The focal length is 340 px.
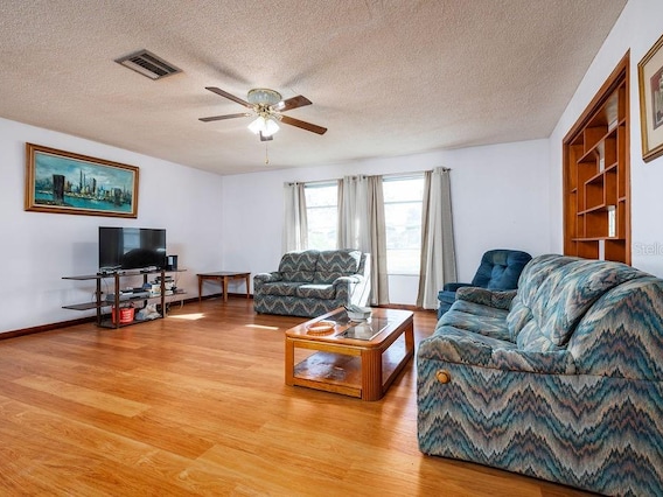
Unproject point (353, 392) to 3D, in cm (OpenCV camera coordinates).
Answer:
(15, 98, 233)

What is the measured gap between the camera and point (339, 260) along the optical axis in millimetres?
5271

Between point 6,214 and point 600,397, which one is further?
point 6,214

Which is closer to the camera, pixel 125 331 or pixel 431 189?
pixel 125 331

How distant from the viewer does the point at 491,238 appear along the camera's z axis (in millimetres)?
4880

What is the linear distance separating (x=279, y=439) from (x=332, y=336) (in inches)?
33.3

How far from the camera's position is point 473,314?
2.84 m

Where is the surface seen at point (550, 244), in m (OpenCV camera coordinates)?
(2.80, -0.05, 4.40)

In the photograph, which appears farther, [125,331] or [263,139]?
[125,331]

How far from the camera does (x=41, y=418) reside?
80.0 inches

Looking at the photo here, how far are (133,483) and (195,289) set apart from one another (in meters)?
5.02

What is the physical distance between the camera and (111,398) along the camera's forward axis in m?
2.29

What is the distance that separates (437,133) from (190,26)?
3.08 m

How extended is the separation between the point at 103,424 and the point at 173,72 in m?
2.48

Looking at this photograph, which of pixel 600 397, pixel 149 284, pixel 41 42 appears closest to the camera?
pixel 600 397

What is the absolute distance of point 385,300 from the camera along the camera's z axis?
5440mm

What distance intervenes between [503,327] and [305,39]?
2.46 metres

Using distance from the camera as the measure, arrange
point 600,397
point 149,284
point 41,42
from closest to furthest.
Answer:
point 600,397, point 41,42, point 149,284

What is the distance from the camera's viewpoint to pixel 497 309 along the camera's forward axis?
123 inches

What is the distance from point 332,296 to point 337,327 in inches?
73.1

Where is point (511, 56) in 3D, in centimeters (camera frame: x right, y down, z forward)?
(131, -140, 250)

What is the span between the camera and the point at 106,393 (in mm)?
2360

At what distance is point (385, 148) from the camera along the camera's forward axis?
4963 millimetres
